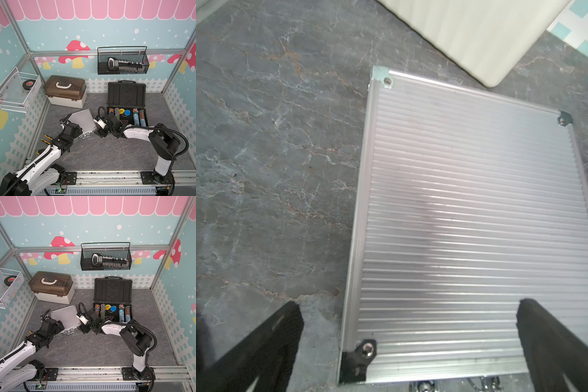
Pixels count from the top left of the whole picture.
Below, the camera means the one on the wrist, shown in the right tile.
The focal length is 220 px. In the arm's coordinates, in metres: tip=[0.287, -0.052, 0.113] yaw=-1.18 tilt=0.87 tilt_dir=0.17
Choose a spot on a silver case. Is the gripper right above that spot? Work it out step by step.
Silver case: pixel (465, 220)
Where the gripper would land: (391, 305)
Gap right in the picture ≈ 0.054 m
Gap up in the picture ≈ 0.051 m
Picture right, in the arm's axes = (cos(yaw), sin(yaw)) = (cos(-1.18), sin(-1.18)) = (0.381, -0.925)
Picture up, in the arm's axes = (-sin(yaw), cos(yaw)) = (0.925, 0.381)
Move = gap right × picture right + gap up × picture up = 0.054 × (0.381, -0.925) + 0.051 × (0.925, 0.381) = (0.068, -0.031) m
Goal = tip + move = (0.287, -0.052) + (0.068, -0.031) = (0.355, -0.083) m
Length of the move = √(0.068² + (-0.031)²) = 0.075 m
Lined up (within 0.02 m)? 0.075 ≥ 0.02, so no
